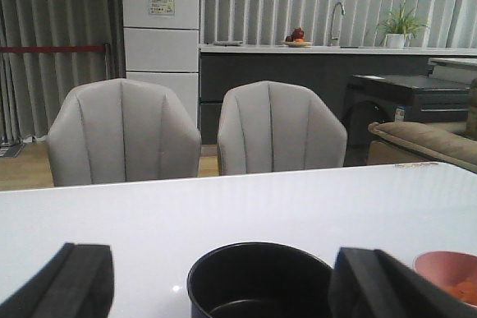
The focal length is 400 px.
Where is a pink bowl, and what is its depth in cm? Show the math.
Pixel: (445, 267)
Opposite edges: (448, 285), (451, 251)
Apparent span = √((451 − 448)² + (285 − 251)²) = 34 px
Real span ≈ 4.5 cm
Depth = focal length × real span ÷ apparent span = 400 × 4.5 ÷ 34 = 52.9 cm
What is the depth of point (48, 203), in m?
0.813
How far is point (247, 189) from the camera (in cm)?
92.0
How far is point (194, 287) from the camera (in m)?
0.462
